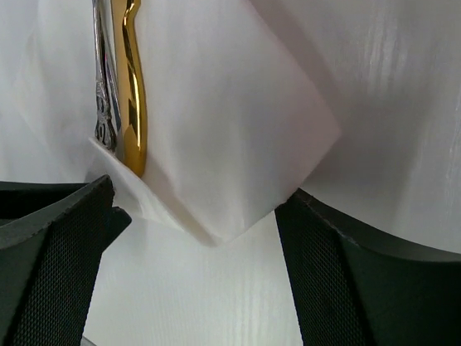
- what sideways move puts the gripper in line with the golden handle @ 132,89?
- 36 mm to the left
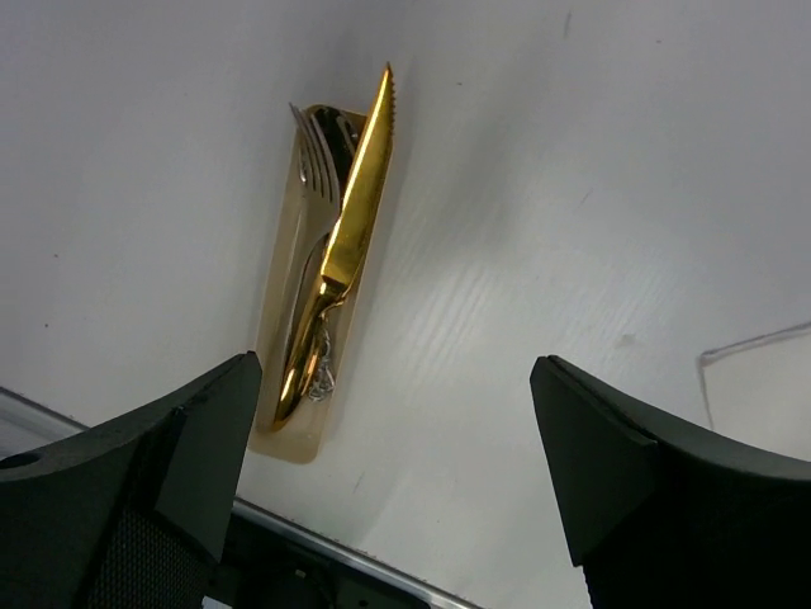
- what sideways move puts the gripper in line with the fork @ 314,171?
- 42 mm to the left
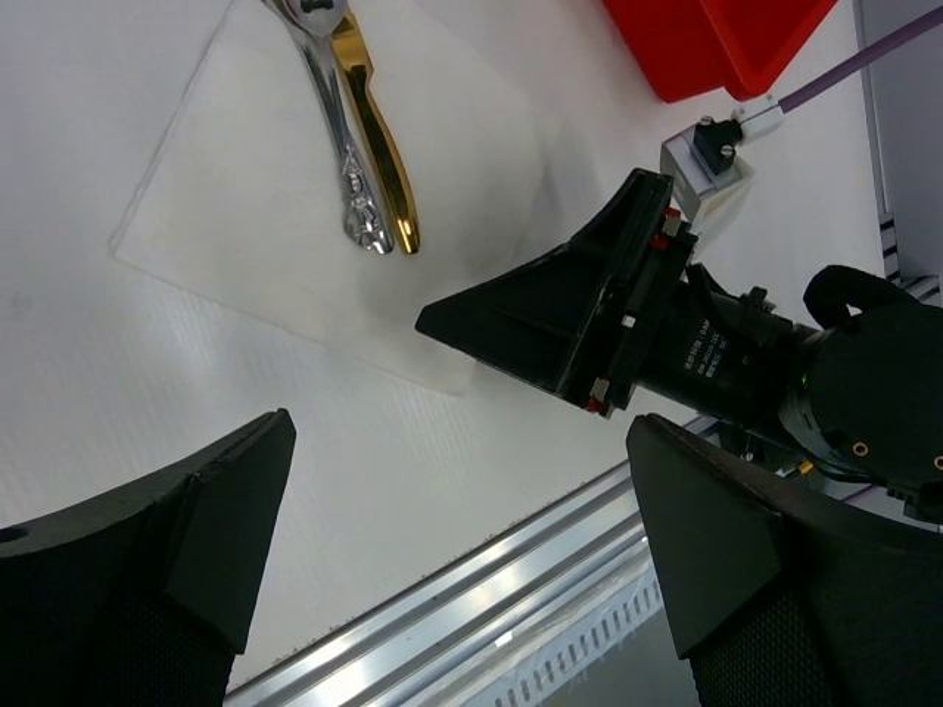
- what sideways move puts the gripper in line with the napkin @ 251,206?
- 108 mm to the left
